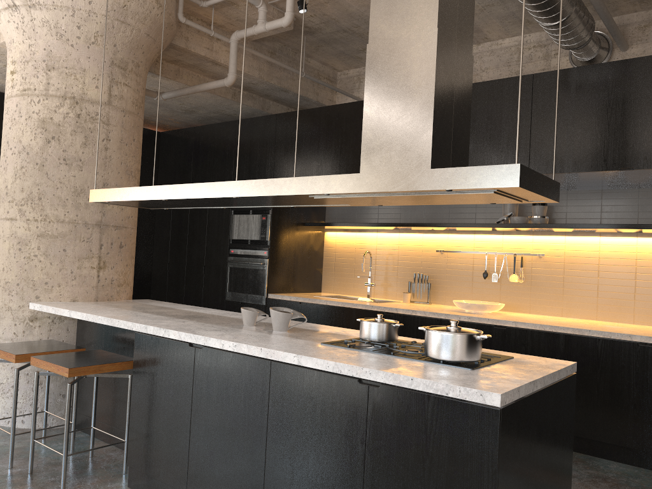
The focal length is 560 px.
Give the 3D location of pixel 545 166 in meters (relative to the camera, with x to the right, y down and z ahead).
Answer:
(1.79, -0.64, 4.60)

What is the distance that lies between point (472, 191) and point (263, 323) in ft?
5.83

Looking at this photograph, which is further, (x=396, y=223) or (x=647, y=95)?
(x=396, y=223)

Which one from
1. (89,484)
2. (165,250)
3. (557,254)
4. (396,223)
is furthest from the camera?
(165,250)

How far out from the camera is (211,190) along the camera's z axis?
327 cm

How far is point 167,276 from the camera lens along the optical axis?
757cm

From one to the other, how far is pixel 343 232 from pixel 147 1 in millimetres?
3557

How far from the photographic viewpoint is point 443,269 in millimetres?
6209

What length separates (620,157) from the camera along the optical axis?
426 cm

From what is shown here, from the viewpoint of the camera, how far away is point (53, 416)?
4.25m

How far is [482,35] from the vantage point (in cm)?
588

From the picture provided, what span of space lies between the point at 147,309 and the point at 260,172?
2.88 meters

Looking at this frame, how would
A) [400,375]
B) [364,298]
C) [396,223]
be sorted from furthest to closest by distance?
[364,298] > [396,223] > [400,375]

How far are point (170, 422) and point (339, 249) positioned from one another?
14.0 ft

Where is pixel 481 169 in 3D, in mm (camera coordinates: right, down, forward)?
(625, -303, 2267)

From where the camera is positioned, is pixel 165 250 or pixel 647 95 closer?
pixel 647 95

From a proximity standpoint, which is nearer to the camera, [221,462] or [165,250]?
[221,462]

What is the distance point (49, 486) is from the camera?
3.22m

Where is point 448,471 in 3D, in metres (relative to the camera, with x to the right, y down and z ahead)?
(0.45, 0.83, 2.05)

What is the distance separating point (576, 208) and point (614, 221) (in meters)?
0.35

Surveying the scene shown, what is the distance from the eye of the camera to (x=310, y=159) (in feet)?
20.2

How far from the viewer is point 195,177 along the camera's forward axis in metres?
7.32

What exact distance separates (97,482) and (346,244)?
4282mm
